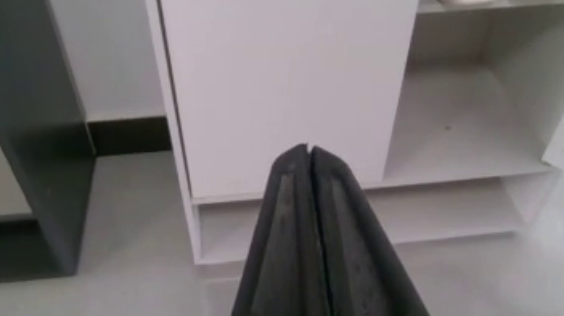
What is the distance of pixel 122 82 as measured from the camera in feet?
3.14

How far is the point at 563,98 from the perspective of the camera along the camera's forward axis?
0.74 m

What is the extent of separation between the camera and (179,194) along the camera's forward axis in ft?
3.15

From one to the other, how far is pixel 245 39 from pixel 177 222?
17.01 inches

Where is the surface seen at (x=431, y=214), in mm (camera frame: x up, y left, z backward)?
(-97, -254, -899)

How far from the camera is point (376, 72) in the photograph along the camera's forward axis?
0.64 m

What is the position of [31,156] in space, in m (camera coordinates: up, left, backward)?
(0.002, 0.337, -0.696)

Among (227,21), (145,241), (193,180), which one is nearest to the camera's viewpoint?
(227,21)

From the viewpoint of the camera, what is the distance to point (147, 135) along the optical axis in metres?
1.03

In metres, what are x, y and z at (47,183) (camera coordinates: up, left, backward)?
(-0.038, 0.339, -0.747)

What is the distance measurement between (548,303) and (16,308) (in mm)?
824

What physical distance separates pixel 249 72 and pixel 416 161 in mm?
322

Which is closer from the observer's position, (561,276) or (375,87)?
(375,87)

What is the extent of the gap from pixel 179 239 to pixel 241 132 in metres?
0.30

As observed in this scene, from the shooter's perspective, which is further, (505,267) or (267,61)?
(505,267)

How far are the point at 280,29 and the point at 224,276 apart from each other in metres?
0.43

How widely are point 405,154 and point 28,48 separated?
567mm

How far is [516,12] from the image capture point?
2.822 ft

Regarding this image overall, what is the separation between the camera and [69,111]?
89.7 centimetres

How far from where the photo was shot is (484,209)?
35.61 inches

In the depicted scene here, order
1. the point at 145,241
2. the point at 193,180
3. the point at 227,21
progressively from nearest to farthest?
the point at 227,21 → the point at 193,180 → the point at 145,241

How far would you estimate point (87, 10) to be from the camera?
2.818 feet
